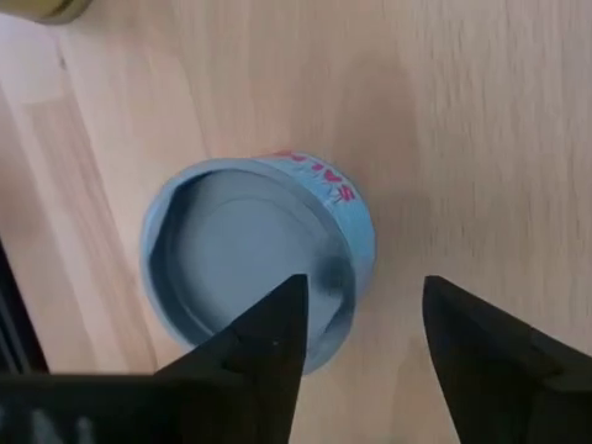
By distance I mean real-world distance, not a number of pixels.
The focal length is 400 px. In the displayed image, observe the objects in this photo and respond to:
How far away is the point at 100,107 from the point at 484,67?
0.592 ft

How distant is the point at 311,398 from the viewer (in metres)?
0.156

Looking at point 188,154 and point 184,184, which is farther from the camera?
point 188,154

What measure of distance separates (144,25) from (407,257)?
15.6cm

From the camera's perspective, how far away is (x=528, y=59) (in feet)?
0.334

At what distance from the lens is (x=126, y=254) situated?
0.750 feet

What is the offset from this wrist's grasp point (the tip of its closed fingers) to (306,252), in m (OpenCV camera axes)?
(-0.017, -0.010, 0.002)

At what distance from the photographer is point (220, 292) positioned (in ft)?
0.413

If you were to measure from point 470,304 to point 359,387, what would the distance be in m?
0.082

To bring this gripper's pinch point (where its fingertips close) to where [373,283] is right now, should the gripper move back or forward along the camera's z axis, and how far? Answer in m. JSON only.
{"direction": "forward", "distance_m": 0.026}

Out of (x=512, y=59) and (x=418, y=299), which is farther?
(x=418, y=299)

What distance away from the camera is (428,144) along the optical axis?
0.382 ft

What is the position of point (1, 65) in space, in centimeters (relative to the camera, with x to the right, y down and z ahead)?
(-15.4, -8.2, 22.2)

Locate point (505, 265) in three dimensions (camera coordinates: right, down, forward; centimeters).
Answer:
(6.4, 1.3, 11.8)

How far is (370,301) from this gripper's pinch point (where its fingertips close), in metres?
0.030

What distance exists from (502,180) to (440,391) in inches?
2.99

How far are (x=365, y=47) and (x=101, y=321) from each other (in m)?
0.223

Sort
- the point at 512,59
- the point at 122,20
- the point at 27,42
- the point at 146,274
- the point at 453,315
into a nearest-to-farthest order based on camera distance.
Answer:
the point at 453,315 → the point at 512,59 → the point at 146,274 → the point at 122,20 → the point at 27,42

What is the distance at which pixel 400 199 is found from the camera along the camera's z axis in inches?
4.87

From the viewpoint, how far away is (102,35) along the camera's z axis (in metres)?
0.195

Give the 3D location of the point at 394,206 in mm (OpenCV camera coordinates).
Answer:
(31, -5, 125)

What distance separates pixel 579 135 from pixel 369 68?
0.061 m

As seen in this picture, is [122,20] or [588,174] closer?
[588,174]

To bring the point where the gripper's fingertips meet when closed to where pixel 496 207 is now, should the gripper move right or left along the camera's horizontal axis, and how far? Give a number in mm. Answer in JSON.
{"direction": "right", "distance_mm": 40}

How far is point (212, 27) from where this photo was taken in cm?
13.0

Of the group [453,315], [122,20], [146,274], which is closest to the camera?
[453,315]

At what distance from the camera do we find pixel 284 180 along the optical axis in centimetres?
10.1
